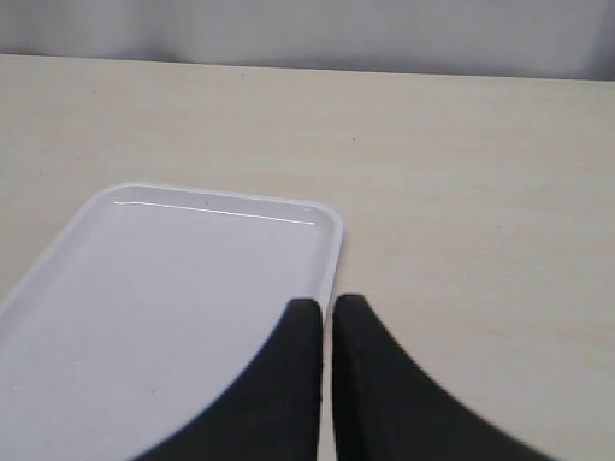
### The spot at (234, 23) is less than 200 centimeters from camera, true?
yes

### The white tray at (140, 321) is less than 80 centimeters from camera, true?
yes

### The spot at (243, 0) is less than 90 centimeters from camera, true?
yes

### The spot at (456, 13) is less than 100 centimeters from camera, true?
yes

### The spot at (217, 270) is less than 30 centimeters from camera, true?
no

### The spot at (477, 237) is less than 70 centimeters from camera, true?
yes

